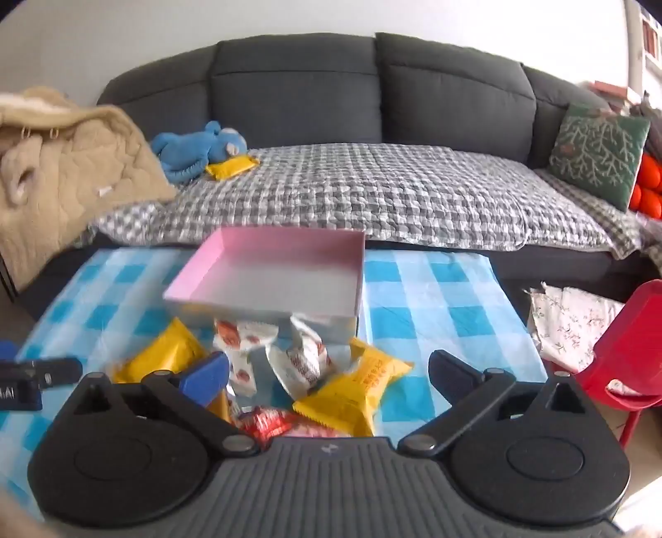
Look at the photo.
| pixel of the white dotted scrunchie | no white dotted scrunchie in view |
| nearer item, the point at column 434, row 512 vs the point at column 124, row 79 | the point at column 434, row 512 |
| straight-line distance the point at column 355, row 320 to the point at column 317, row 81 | 84.5 centimeters |
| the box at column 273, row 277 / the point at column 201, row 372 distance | 34.1 centimeters |
